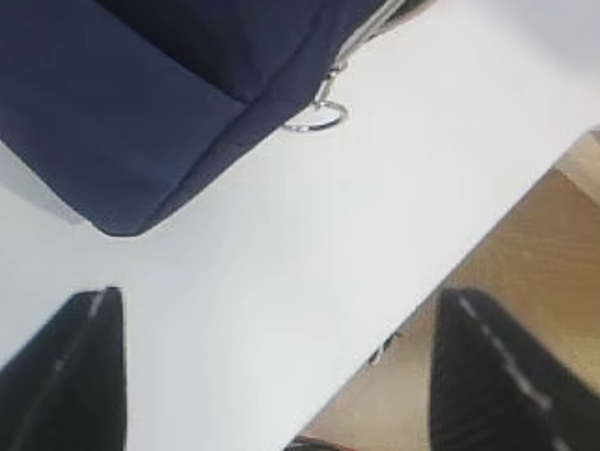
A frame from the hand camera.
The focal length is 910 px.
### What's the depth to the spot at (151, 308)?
approx. 0.373 m

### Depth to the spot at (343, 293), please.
approx. 0.410 m

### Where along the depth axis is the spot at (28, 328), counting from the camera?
approx. 0.355 m

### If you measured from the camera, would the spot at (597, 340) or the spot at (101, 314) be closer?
the spot at (101, 314)

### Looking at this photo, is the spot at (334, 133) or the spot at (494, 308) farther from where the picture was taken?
the spot at (334, 133)

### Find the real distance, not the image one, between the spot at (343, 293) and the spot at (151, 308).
approx. 0.087 m

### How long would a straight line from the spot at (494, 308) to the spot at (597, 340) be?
approx. 1.466 m

